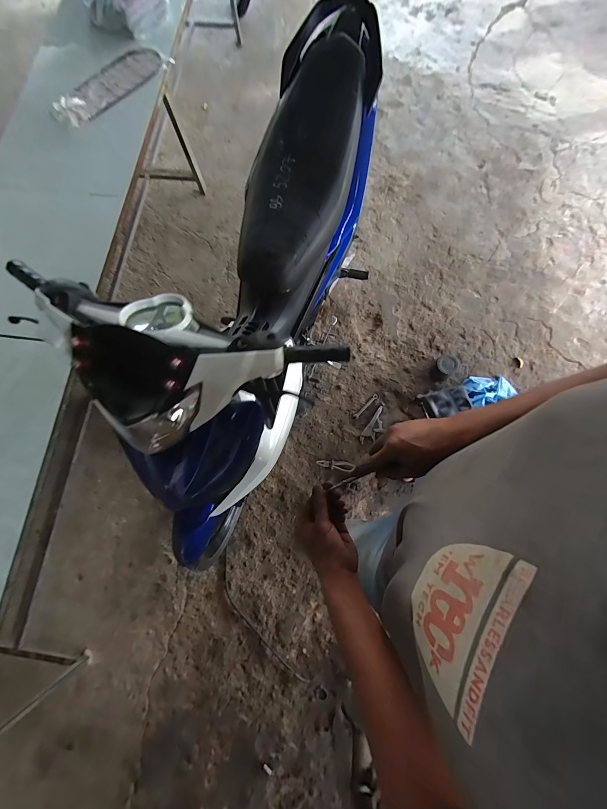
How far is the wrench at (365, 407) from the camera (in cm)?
154.8
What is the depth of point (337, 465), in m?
1.467
